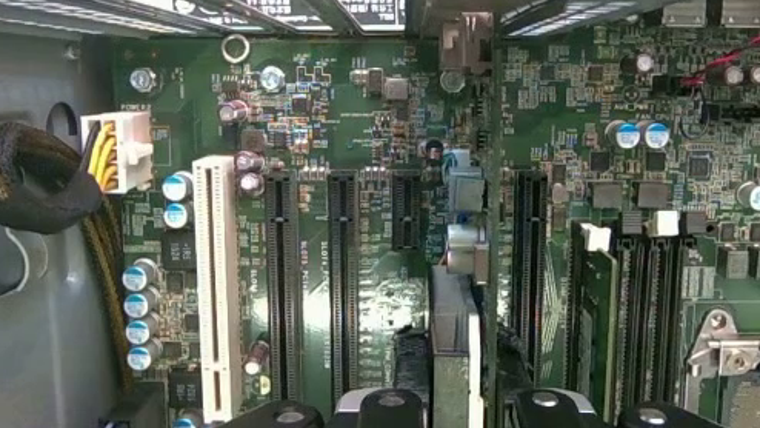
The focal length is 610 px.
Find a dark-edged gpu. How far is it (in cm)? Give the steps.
Position in the image: (453, 381)
Edge pixels: (433, 391), (479, 391)
Size in pixels = 479 − 433 = 46 px
Physical size ≈ 1.0 cm
Depth = focal length × physical size ÷ size in pixels = 610 × 1.0 ÷ 46 = 13.3 cm
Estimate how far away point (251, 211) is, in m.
0.200
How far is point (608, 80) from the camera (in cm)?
19.8
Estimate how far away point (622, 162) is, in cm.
20.1
